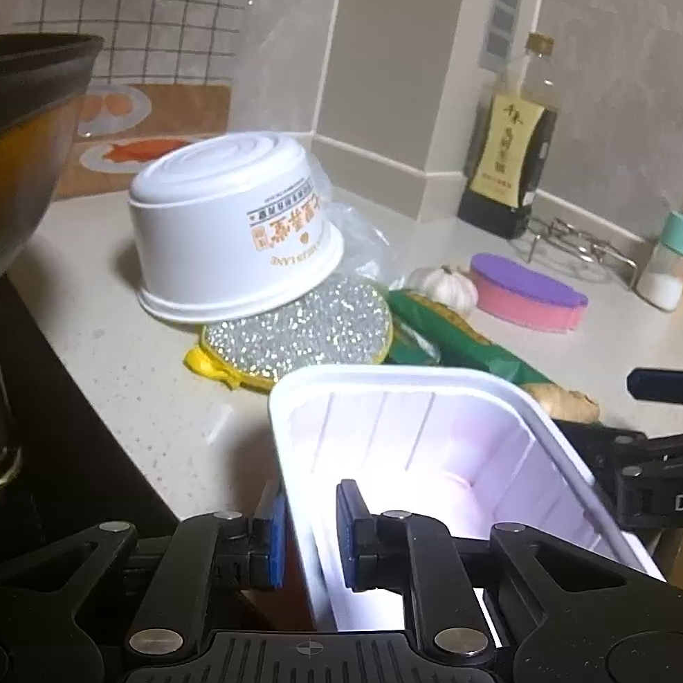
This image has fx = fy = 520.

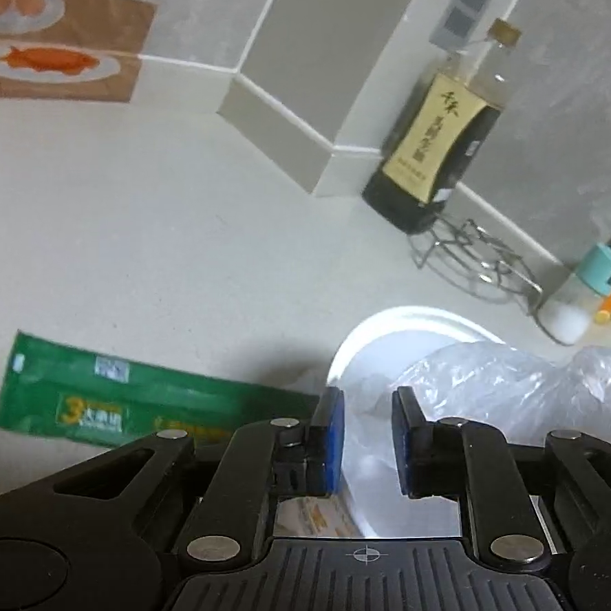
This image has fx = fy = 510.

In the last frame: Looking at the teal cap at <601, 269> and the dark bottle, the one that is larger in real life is the dark bottle.
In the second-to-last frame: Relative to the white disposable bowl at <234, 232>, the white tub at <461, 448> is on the right in the image.
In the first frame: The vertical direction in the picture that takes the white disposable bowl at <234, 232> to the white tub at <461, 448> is down.
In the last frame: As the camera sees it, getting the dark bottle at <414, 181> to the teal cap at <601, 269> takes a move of 7.9 inches right, 3.8 inches down and 2.0 inches back.
